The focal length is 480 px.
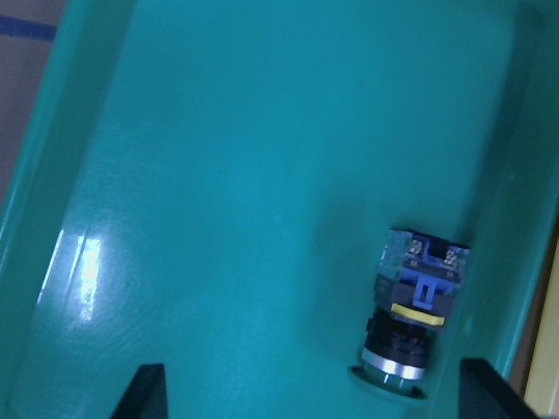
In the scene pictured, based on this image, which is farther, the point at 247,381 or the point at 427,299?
the point at 247,381

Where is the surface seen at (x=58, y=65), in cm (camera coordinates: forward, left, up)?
(22.8, 10.6, 6.9)

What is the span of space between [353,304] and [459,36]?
0.497 ft

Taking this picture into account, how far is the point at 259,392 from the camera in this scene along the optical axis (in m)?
0.25

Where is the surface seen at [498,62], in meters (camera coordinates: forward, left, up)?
(0.253, -0.115, 0.077)

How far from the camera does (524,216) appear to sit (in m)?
0.24

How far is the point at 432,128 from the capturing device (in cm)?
25.3

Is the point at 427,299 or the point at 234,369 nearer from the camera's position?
the point at 427,299

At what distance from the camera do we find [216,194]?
251mm

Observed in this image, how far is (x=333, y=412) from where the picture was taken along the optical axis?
0.826 feet

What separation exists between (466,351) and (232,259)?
0.413ft

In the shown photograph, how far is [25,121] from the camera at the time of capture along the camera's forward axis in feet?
0.83

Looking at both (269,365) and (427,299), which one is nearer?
(427,299)

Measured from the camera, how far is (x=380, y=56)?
0.25m

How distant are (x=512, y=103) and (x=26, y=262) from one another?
26.1 centimetres

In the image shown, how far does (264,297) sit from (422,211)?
0.09 meters

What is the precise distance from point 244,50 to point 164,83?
0.149 feet

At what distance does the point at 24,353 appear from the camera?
248 mm

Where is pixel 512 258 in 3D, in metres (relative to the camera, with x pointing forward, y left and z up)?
(0.236, -0.113, -0.024)

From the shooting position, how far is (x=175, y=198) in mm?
251
